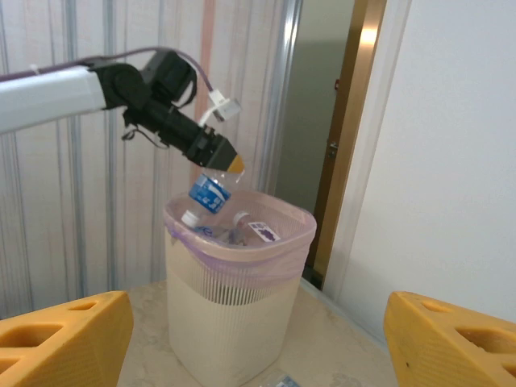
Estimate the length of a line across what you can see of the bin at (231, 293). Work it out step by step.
True span ≈ 23.9 cm
Opposite edges: (168, 291), (298, 286)
Span in pixels = √((298 − 168)² + (291 − 286)²) = 130 px
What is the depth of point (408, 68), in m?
0.72
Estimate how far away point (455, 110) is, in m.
0.64
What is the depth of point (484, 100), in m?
0.60
